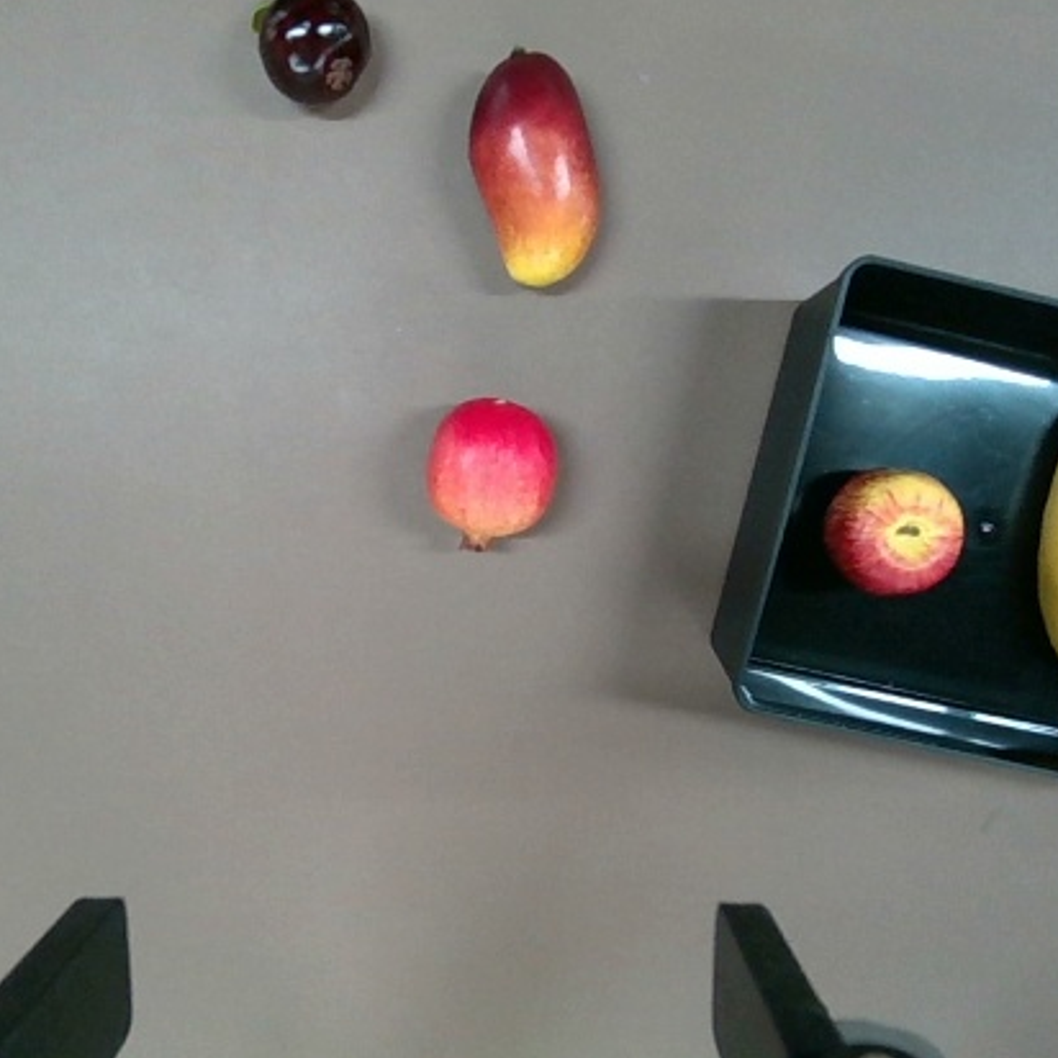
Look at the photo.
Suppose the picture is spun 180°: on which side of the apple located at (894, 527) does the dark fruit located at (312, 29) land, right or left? Right.
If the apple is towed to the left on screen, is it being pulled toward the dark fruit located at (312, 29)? Yes.
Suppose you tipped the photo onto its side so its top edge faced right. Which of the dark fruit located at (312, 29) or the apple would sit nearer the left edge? The apple.
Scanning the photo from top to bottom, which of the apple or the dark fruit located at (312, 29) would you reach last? The apple.
